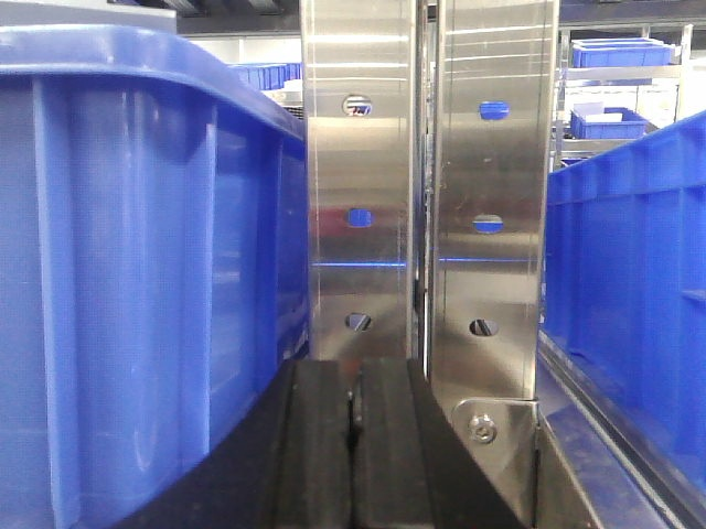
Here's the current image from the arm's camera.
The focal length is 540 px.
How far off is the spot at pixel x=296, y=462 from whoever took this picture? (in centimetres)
8.0 cm
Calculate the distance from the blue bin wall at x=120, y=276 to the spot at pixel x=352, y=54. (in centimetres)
11.3 cm
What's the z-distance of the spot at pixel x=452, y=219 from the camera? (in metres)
0.222 m
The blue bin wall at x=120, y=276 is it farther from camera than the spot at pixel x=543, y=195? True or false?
False
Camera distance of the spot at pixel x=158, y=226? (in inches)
7.3 in
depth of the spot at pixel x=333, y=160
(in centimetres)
19.3 cm
